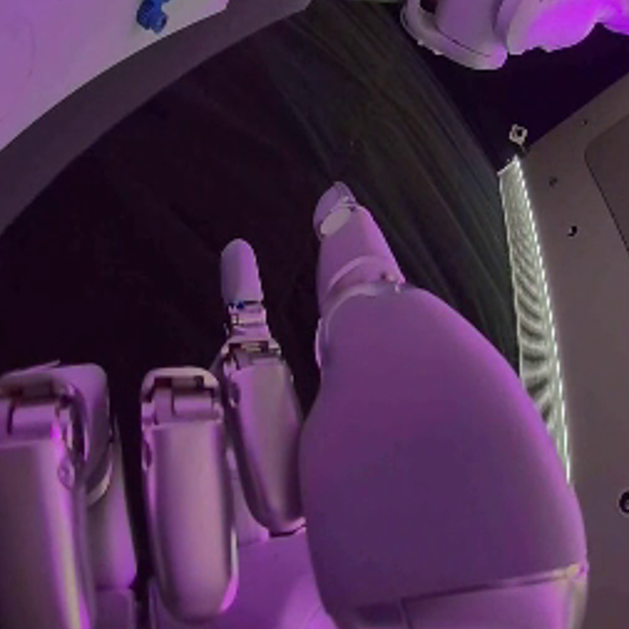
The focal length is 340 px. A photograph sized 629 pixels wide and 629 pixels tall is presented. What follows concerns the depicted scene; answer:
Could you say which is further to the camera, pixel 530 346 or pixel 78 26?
pixel 530 346

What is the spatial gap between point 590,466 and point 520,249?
1.381 m

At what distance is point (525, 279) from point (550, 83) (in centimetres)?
161.4

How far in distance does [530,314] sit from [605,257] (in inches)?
20.37

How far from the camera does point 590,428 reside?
3.625ft

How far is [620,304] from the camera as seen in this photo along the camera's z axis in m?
1.238

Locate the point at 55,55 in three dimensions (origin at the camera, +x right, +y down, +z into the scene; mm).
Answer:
(-173, -142, 162)

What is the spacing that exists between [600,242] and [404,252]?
4.885ft

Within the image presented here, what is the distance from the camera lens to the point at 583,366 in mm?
1280

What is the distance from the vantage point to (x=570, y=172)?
1.989 metres

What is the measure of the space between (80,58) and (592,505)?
63.98 inches

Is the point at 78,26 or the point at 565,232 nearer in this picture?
the point at 78,26

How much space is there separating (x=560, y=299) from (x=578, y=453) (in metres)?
0.778

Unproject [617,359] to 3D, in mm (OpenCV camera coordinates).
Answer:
(1368, 142, 1137)

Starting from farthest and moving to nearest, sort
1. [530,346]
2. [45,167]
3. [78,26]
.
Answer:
[530,346], [45,167], [78,26]

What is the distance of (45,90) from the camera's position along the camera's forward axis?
0.174 m

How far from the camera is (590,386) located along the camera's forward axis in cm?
119.8

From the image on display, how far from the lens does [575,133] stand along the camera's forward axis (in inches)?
83.46

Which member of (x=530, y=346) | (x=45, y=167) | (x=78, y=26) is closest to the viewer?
(x=78, y=26)

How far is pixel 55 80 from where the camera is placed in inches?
6.99

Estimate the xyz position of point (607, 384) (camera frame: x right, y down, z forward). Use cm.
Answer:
(129.5, 22.8, 112.7)

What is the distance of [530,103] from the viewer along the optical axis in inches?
94.30
